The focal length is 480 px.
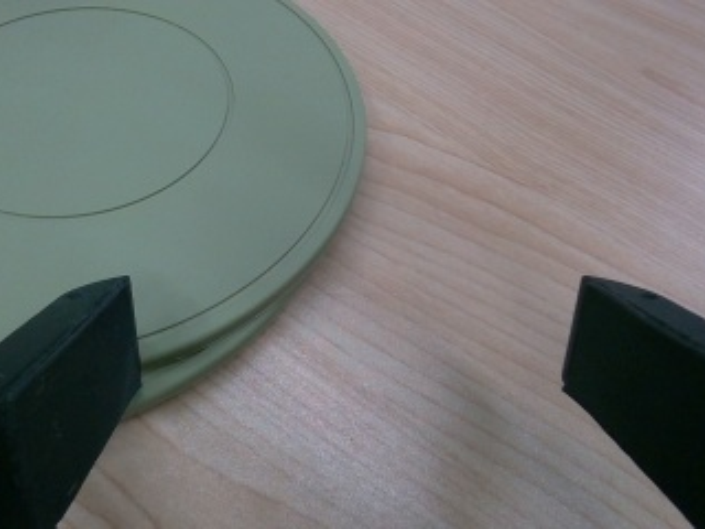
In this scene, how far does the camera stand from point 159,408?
0.106 metres

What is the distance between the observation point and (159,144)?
112 millimetres

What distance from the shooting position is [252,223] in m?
0.107

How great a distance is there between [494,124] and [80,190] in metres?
0.136

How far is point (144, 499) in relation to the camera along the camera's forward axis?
9.7 cm

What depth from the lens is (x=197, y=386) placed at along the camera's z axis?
0.362 feet

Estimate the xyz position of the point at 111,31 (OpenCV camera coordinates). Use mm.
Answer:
(-72, -70, 136)

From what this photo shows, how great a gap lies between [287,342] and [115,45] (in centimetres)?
9.9

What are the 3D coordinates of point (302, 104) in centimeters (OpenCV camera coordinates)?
(-1.4, -4.5, 13.4)

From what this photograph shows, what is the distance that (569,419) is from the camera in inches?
4.87

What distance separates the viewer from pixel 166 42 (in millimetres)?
138

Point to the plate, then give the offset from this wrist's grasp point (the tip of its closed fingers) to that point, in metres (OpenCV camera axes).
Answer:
(76, 155), offset (-0.062, -0.032, -0.008)

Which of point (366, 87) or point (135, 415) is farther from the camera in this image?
point (366, 87)

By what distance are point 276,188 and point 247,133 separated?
20 millimetres

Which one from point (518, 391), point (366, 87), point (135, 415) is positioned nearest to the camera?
point (135, 415)

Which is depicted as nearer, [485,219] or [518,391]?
[518,391]

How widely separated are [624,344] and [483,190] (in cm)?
8.5

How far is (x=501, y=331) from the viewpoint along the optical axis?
132mm
